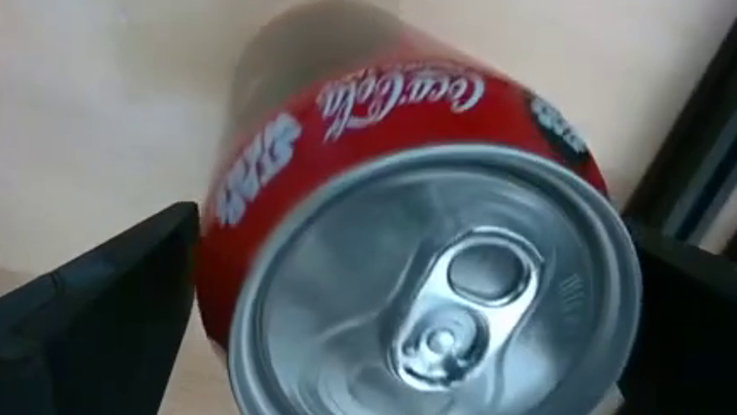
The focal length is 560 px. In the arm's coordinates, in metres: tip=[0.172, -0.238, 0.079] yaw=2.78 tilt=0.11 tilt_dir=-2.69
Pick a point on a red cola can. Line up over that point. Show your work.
Red cola can: at (418, 270)
Where the gripper would land: (395, 233)
Offset right in the image ≈ -0.002 m
Offset up in the image ≈ 0.009 m, ignoring height (the point only appears below the landing spot because of the viewpoint)
Image right, in the arm's axes = (cos(yaw), sin(yaw)) = (cos(2.78), sin(2.78)) = (-0.935, 0.354)
Image up, in the arm's axes = (-sin(yaw), cos(yaw)) = (-0.354, -0.935)
Move = offset right * image right + offset up * image up = -0.002 * (-0.935, 0.354) + 0.009 * (-0.354, -0.935) = (-0.001, -0.009) m
New position = tip + move = (0.172, -0.238) + (-0.001, -0.009) = (0.171, -0.247) m
Distance to move = sqrt((-0.001)^2 + (-0.009)^2) = 0.009 m
Lined up to begin with (within 0.02 m)? 0.009 < 0.02, so yes
